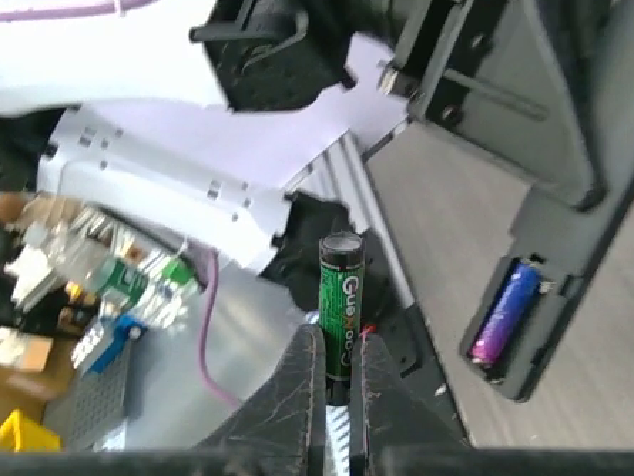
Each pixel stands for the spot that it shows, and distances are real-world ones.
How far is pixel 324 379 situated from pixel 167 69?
0.318 metres

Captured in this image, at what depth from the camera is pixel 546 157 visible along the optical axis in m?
0.220

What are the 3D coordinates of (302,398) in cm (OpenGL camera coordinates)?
(-0.2, -2.4, -9.3)

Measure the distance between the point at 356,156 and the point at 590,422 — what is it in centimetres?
48.7

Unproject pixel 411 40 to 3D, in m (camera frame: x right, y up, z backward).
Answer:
(0.040, 0.082, -0.258)

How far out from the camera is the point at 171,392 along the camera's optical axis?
2.719 feet

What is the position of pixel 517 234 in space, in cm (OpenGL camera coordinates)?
(7.8, 0.1, -23.5)

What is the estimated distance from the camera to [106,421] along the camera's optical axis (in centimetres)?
89.6

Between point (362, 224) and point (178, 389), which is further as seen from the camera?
point (178, 389)

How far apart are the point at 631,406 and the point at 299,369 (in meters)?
0.376

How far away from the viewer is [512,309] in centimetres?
23.2

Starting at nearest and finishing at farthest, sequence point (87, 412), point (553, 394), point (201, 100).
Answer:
point (201, 100) < point (553, 394) < point (87, 412)

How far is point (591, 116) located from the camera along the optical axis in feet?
0.700

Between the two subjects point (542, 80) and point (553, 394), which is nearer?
point (542, 80)

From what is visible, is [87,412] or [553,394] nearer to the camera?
[553,394]

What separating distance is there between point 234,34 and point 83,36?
10.4cm

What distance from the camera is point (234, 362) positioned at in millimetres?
763

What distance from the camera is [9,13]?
16.14 inches

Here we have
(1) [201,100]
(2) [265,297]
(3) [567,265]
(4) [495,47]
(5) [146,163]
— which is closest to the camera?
(3) [567,265]

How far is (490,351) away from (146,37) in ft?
0.886

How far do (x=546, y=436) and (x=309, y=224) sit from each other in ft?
0.847

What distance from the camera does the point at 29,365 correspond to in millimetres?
2870

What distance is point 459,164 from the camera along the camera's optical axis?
2.177 feet
